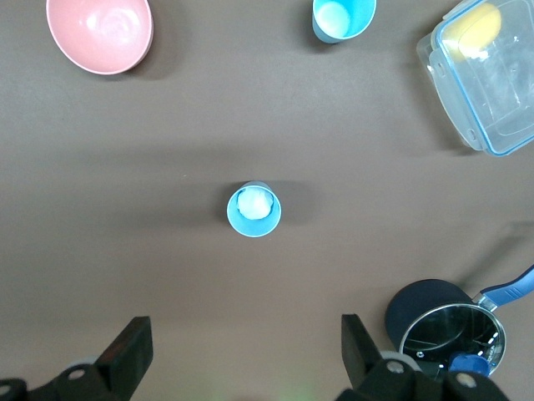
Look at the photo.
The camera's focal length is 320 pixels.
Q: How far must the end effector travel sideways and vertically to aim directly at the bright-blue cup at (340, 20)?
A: right: 4.5 inches, up: 11.1 inches
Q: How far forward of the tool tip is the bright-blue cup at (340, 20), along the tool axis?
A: roughly 12.9 inches
